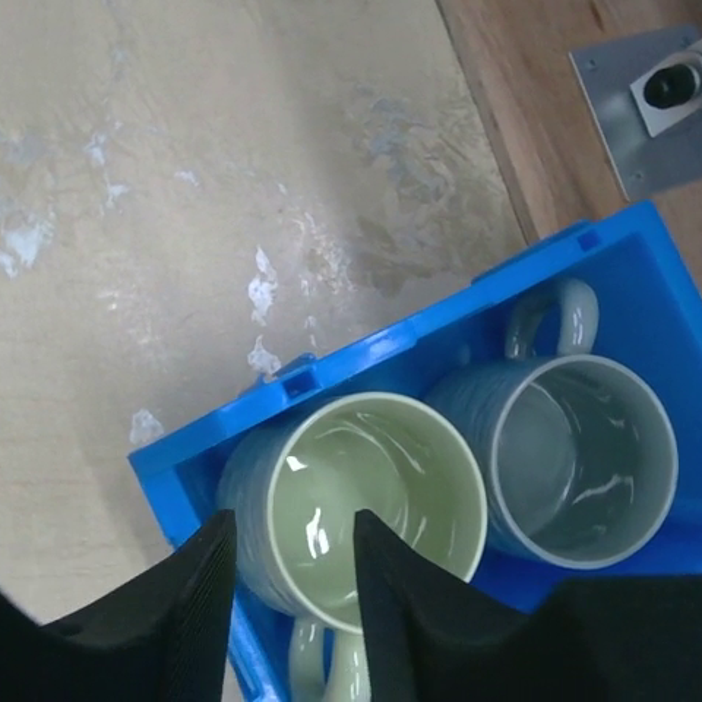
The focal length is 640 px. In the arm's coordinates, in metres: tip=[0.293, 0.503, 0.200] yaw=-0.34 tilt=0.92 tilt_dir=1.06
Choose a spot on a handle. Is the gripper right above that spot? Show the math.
Handle: pixel (566, 293)
Spot straight below the gripper: (231, 492)
Error right in the picture ≈ 0.147 m
Error up in the picture ≈ 0.086 m
Picture right, in the arm's axes = (cos(yaw), sin(yaw)) = (cos(-0.34), sin(-0.34)) = (0.943, -0.333)
Picture up, in the arm's axes = (-sin(yaw), cos(yaw)) = (0.333, 0.943)
Move = error right * picture right + error up * picture up = 0.147 * (0.943, -0.333) + 0.086 * (0.333, 0.943) = (0.167, 0.032) m
Target = tip + move = (0.293, 0.503) + (0.167, 0.032) = (0.460, 0.535) m
Length of the move = sqrt(0.167^2 + 0.032^2) = 0.170 m
Lined up (within 0.02 m)? 0.170 >= 0.02, so no
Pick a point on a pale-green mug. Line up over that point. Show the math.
Pale-green mug: pixel (369, 454)
Spot straight below the gripper: (231, 492)
Error right in the picture ≈ 0.069 m
Error up in the picture ≈ 0.016 m
Picture right, in the arm's axes = (cos(yaw), sin(yaw)) = (cos(-0.34), sin(-0.34)) = (0.943, -0.333)
Picture up, in the arm's axes = (-sin(yaw), cos(yaw)) = (0.333, 0.943)
Move = error right * picture right + error up * picture up = 0.069 * (0.943, -0.333) + 0.016 * (0.333, 0.943) = (0.070, -0.008) m
Target = tip + move = (0.293, 0.503) + (0.070, -0.008) = (0.363, 0.495) m
Length of the move = sqrt(0.070^2 + (-0.008)^2) = 0.070 m
Lined up already (within 0.02 m)? 0.070 >= 0.02, so no
